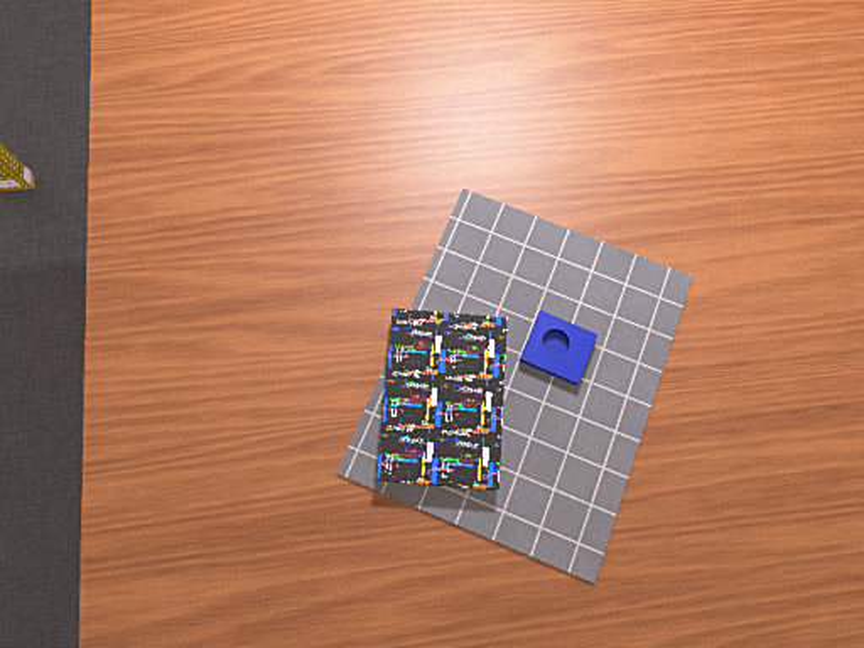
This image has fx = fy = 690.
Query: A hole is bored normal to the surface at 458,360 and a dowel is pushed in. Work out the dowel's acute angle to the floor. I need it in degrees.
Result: 90°
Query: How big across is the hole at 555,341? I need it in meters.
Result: 0.03 meters
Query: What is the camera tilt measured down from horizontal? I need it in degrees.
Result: 73°
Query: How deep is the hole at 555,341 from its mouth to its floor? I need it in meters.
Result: 0.01 meters
